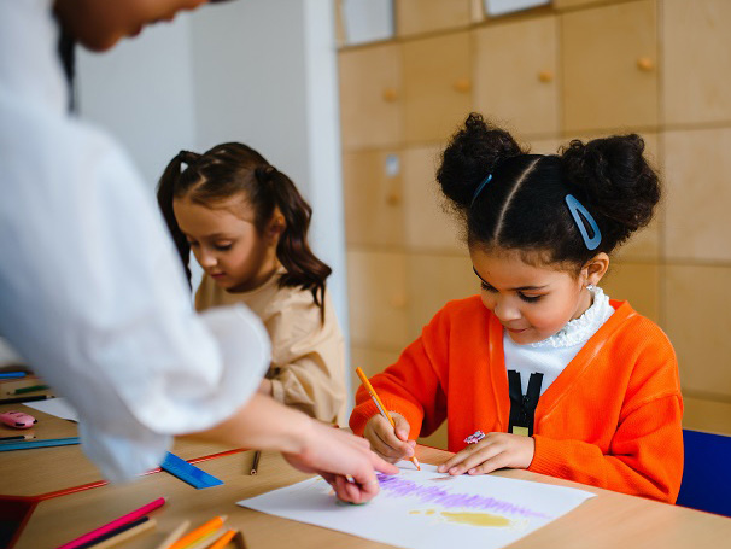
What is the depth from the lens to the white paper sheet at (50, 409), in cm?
160.1
